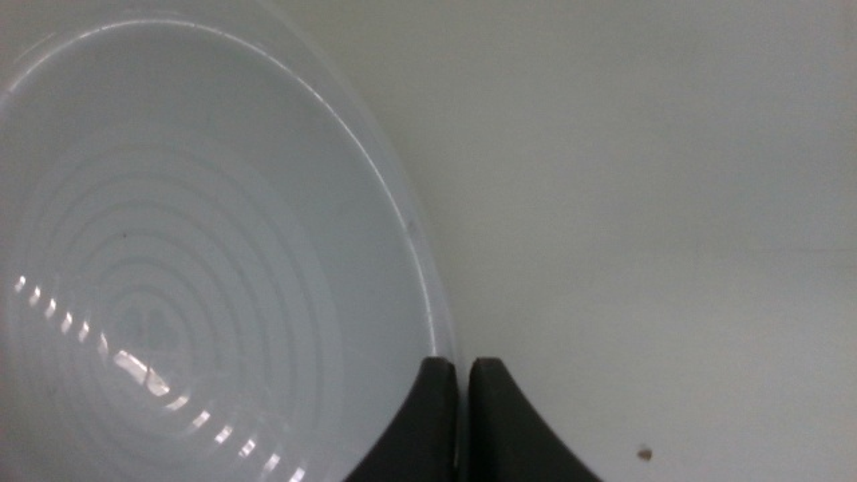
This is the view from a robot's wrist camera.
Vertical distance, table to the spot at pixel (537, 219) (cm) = 0.0
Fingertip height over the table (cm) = 3.5
